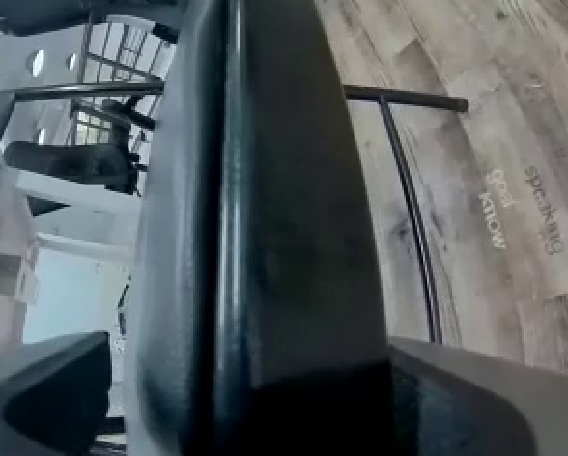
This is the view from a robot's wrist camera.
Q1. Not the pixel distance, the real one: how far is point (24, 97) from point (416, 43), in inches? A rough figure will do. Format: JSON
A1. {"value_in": 29}

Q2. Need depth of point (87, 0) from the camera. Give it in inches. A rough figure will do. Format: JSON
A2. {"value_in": 23}

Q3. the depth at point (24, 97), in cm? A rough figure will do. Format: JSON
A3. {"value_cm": 31}

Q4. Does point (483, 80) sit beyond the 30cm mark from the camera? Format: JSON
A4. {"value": true}

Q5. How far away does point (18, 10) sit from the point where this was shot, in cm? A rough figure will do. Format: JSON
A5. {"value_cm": 48}

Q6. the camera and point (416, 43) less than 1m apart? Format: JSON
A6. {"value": true}

